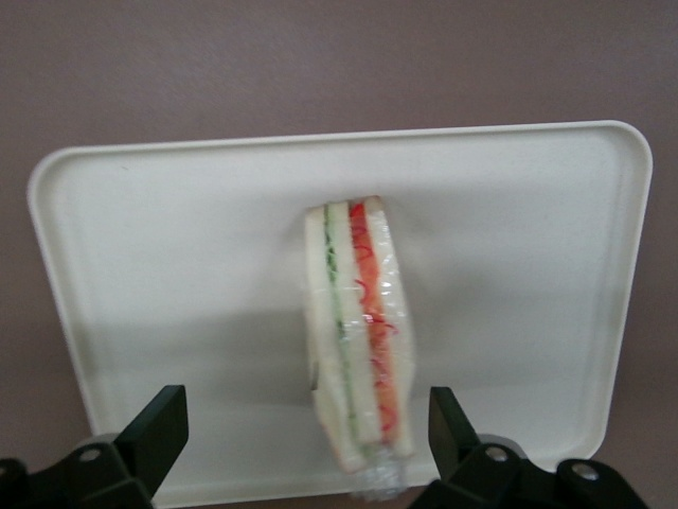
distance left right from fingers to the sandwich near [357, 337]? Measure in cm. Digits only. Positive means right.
2.0

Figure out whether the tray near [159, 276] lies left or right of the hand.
left

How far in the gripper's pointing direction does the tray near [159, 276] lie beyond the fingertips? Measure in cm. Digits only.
10.7

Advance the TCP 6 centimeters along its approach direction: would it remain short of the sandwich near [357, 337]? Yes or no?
No

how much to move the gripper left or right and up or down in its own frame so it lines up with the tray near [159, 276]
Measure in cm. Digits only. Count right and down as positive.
(-10.5, -2.5)

